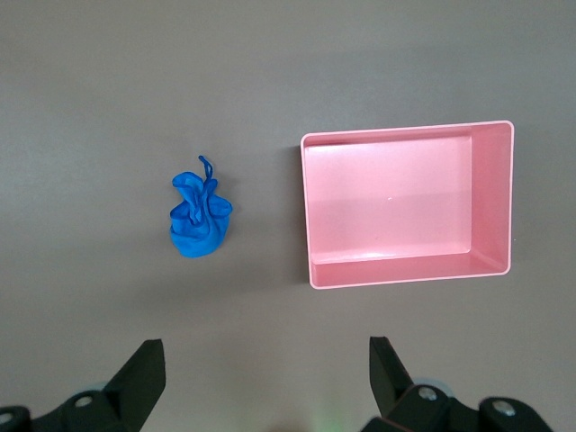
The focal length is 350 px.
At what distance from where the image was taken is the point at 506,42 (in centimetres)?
59.1

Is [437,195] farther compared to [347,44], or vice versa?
[437,195]

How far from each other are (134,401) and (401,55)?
631 millimetres

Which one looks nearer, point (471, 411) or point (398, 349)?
point (471, 411)

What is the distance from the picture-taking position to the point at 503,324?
0.675m

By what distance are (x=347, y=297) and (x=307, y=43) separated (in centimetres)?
45.9

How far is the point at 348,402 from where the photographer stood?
0.697m

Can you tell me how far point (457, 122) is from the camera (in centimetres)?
60.9

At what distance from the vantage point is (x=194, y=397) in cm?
69.1

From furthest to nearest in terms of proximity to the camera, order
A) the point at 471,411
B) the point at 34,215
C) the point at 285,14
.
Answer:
the point at 34,215
the point at 285,14
the point at 471,411

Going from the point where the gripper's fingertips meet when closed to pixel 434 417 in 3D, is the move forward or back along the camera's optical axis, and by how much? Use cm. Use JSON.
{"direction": "back", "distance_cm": 7.0}

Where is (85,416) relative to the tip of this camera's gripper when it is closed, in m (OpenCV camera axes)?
(-0.046, -0.004, -0.067)

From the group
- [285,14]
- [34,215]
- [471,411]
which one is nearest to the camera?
[471,411]

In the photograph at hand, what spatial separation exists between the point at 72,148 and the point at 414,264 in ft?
2.096

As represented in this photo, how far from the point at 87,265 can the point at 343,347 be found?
1.669ft

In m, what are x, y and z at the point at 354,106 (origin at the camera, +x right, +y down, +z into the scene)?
(0.111, -0.192, 0.604)

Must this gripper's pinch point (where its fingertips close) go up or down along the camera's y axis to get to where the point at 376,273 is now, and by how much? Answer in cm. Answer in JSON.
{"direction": "down", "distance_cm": 3.5}

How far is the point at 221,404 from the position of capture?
2.278 ft

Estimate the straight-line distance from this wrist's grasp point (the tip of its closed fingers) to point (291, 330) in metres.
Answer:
0.531

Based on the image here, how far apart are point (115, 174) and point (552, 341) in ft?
2.928

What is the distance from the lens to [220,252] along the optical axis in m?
0.645

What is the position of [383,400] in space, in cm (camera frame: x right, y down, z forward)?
(3.4, 6.7, 12.6)

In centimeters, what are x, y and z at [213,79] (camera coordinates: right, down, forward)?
(-13.1, -23.6, 59.4)

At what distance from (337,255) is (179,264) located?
0.293m

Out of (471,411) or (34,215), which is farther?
(34,215)

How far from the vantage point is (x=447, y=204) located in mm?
634

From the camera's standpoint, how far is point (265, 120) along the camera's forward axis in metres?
0.606
